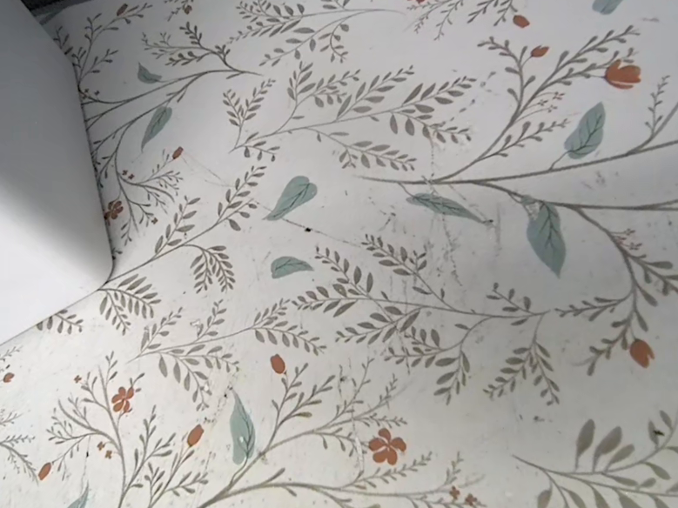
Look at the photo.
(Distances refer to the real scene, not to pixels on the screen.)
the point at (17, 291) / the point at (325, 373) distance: 16.6 centimetres.
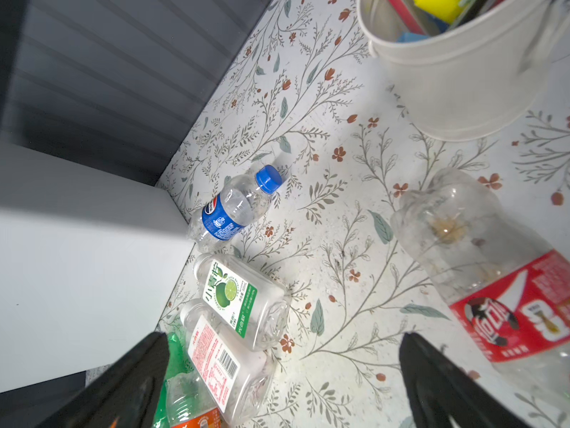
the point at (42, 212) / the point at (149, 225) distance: 12.3 centimetres.
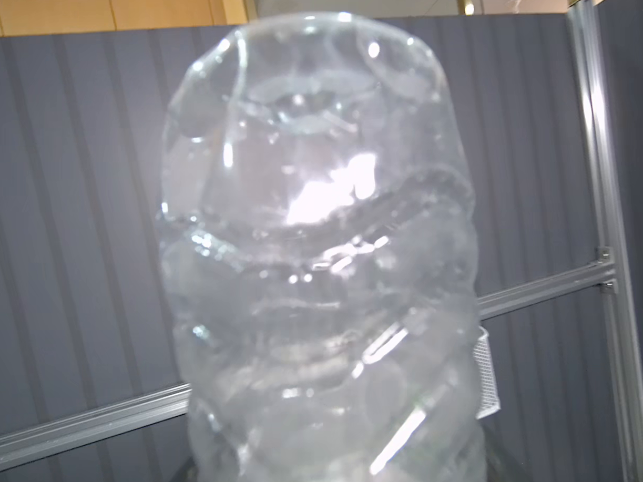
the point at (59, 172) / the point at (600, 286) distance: 95.2 centimetres.
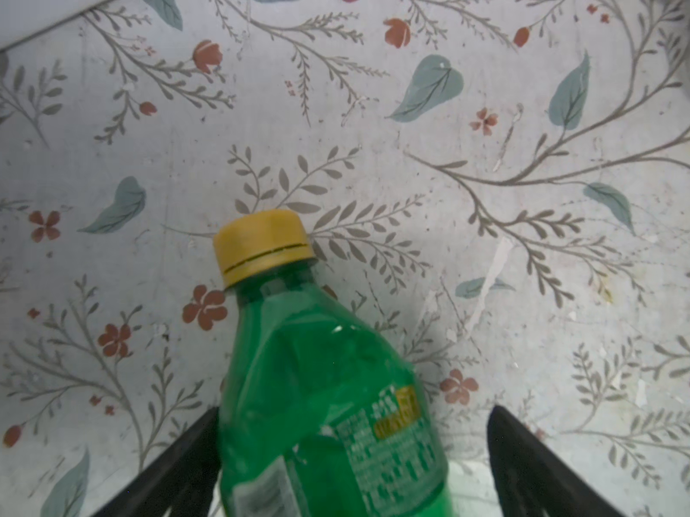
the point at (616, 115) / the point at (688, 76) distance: 3.6 centimetres.
